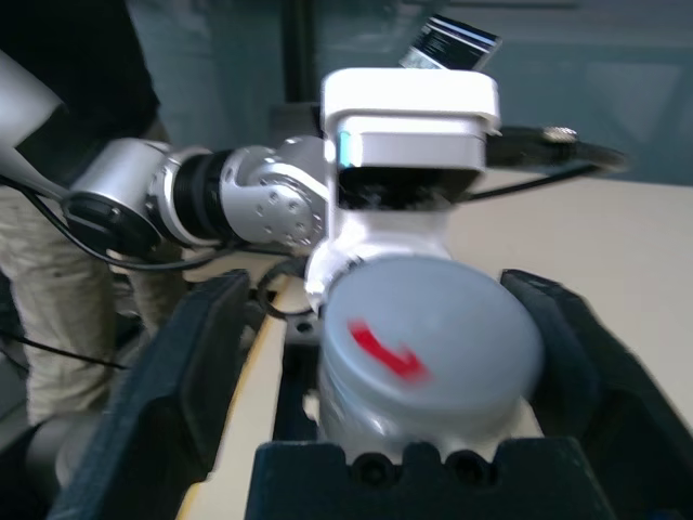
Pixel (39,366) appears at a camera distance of 64.1 centimetres.
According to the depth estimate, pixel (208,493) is 24.0 centimetres from the camera.
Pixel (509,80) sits 89.7 centimetres from the camera.
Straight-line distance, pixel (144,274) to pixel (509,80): 85.6 centimetres.
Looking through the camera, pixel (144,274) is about 86.0 centimetres away.
